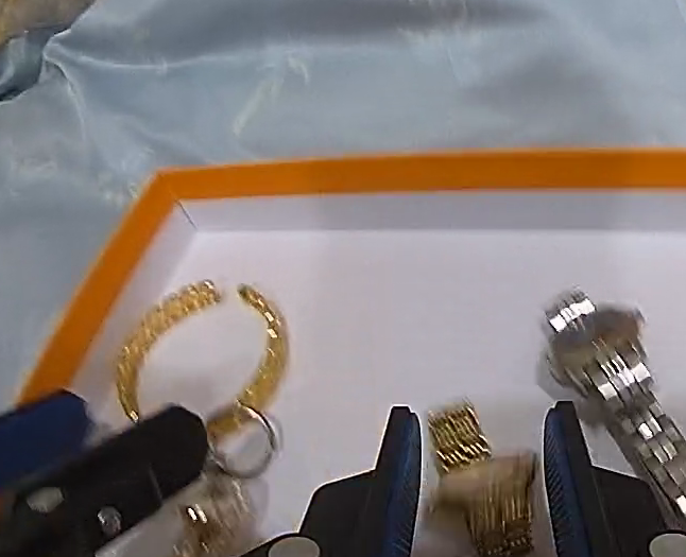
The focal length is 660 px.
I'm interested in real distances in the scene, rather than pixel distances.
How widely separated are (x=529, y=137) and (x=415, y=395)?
9.5 cm

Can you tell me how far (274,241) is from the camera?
8.96 inches

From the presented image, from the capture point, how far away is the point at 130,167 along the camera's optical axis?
302 millimetres

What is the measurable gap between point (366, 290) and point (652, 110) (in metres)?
0.107

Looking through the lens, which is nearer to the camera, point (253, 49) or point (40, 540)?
point (40, 540)

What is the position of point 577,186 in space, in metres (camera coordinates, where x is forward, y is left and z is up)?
(0.172, -0.064, 0.026)

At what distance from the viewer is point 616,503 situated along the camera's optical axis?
0.270ft

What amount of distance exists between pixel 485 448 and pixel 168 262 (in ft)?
0.453

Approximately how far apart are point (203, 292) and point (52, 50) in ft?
0.938

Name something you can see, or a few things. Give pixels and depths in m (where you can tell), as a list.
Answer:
- silver watch (628, 402): 0.138 m
- gold watch band (495, 487)

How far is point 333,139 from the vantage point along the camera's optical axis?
250 millimetres

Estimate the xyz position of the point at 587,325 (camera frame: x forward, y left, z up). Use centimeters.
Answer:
(15.2, -5.9, -1.2)

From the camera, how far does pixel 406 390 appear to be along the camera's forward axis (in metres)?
0.173

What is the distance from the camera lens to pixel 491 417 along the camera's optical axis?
0.159 metres

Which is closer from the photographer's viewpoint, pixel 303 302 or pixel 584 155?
pixel 584 155

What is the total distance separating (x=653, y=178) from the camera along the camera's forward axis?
0.160 meters

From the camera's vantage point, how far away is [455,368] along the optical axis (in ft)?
0.564

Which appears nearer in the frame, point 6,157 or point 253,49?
point 253,49
